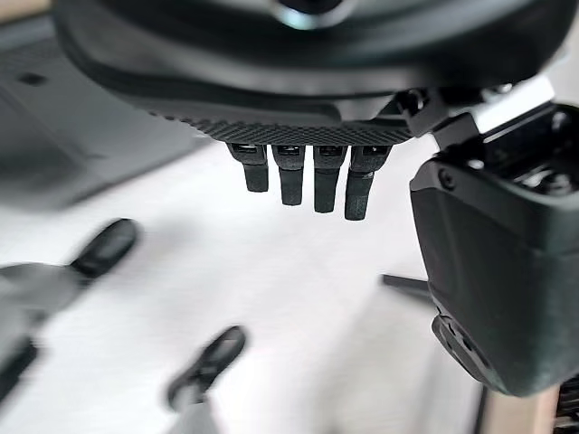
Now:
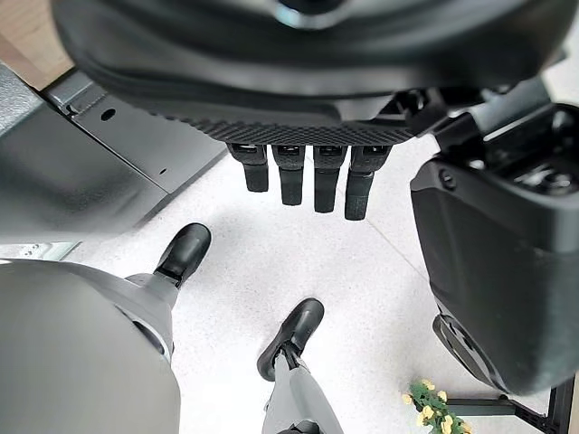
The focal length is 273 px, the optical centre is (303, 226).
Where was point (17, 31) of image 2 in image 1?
out of view
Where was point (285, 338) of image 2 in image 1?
[202, 365]
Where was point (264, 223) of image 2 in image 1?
[209, 235]
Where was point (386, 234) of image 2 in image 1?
[332, 271]
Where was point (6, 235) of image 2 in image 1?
out of view
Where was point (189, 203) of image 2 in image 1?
[128, 197]
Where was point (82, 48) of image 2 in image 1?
on the gripper
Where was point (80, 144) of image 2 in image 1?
out of view
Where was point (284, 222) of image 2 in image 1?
[230, 238]
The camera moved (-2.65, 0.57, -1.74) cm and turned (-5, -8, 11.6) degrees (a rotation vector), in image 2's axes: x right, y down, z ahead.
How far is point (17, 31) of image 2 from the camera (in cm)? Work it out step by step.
Match in image 1: out of view, so can't triangulate
Depth by eye ≈ 10.8 cm
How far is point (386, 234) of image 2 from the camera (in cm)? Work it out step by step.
Match in image 1: (332, 271)
Lens distortion: small
Without the rotation = (332, 271) rotated by (5, 8, -11.6) degrees = (377, 237)
Disparity in x = 377 - 386 = -9 px, too small to triangulate
Depth by eye ≈ 66.5 cm
